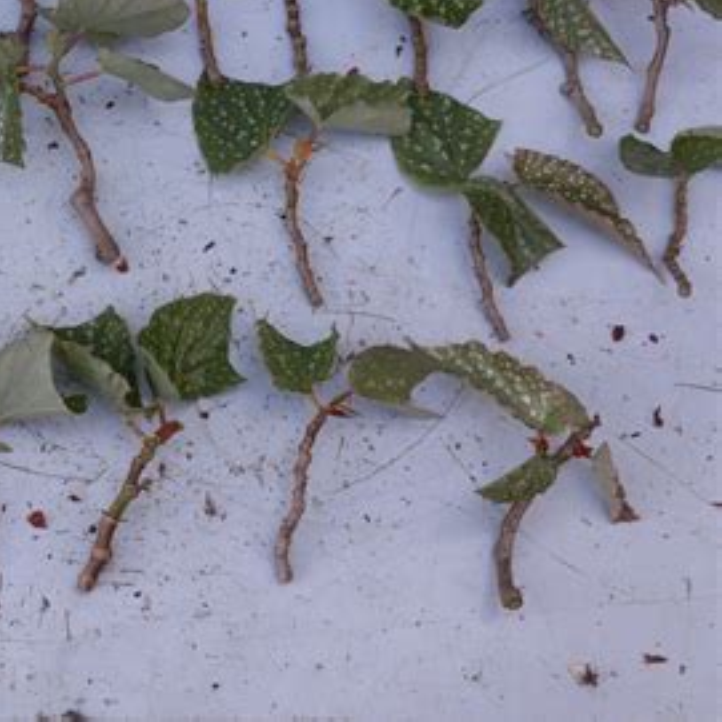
Tell me the distance from the viewpoint to the green leaf at column 579, row 195. Measure in centimeters. Number only.
107.2

What is the maximum extent of the green leaf at column 579, row 195? Measure in centimeters. Number only.
7.6

